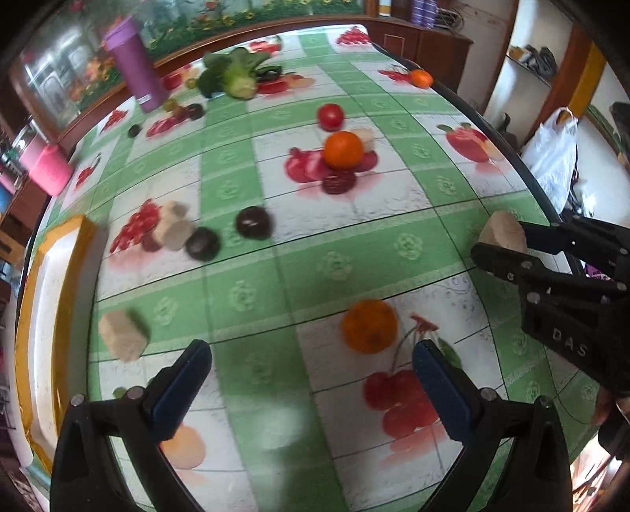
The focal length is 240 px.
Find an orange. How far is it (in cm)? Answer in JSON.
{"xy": [369, 325], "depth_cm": 12.2}
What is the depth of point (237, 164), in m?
0.21
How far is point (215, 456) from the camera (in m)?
0.12
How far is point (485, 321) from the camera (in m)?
0.14
